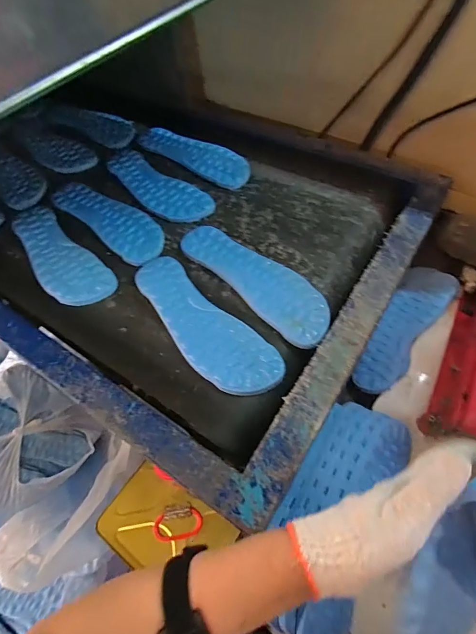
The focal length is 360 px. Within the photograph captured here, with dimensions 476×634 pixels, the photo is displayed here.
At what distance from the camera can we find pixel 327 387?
0.403 m

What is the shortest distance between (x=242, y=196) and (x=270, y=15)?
0.320 meters

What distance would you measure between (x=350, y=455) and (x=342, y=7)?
2.165 feet

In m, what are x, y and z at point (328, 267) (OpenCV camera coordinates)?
(0.128, -0.069, 0.510)

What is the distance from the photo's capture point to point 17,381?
78.2cm

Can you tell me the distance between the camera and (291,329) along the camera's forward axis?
0.450m

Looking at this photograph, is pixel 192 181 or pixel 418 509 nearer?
pixel 418 509

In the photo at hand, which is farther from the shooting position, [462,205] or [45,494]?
[45,494]

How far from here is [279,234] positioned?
1.787ft

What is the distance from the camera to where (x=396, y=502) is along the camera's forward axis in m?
0.244

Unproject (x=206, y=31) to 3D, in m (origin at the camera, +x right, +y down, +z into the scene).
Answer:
(-0.058, -0.531, 0.667)

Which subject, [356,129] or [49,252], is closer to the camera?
[49,252]

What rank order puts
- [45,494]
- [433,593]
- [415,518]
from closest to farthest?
[415,518]
[433,593]
[45,494]

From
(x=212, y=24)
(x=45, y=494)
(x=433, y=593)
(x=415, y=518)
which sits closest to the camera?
(x=415, y=518)

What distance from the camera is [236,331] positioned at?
1.476 feet

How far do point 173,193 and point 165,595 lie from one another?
0.537 m

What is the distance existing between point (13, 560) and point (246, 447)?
53.2 centimetres

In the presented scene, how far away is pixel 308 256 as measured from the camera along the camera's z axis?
517mm

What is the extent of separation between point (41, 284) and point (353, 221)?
47.1 cm

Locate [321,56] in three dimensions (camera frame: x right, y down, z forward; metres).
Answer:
(0.143, -0.445, 0.615)

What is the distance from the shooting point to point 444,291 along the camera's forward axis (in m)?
0.564

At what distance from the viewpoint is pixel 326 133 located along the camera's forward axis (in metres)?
0.667

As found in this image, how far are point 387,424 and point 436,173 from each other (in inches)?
16.82
